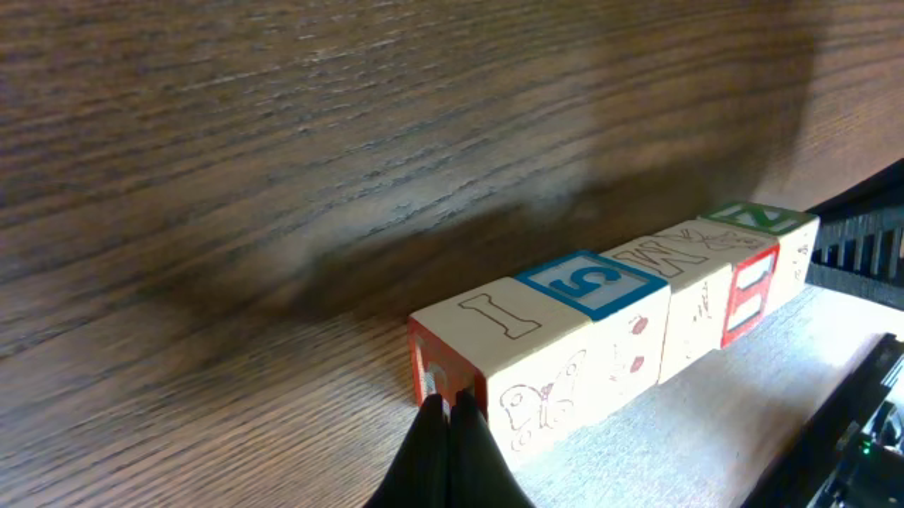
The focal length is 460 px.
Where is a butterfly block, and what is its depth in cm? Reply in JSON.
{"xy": [714, 240], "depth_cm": 14.8}
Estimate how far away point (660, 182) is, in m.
0.15
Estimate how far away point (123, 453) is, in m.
0.08
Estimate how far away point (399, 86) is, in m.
0.09
